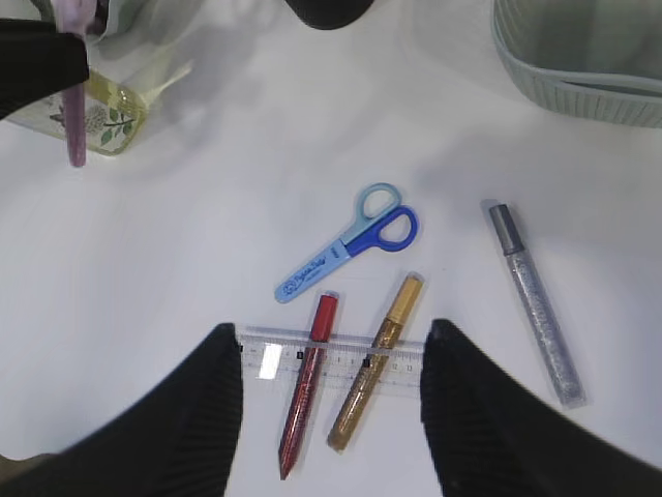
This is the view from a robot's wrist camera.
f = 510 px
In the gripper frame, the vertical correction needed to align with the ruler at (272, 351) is 168 mm down.
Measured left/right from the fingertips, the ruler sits 38 mm to the left.
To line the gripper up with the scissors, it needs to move 31 mm to the right.
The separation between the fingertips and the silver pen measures 233 mm.
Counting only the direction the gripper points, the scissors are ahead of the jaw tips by 235 mm.
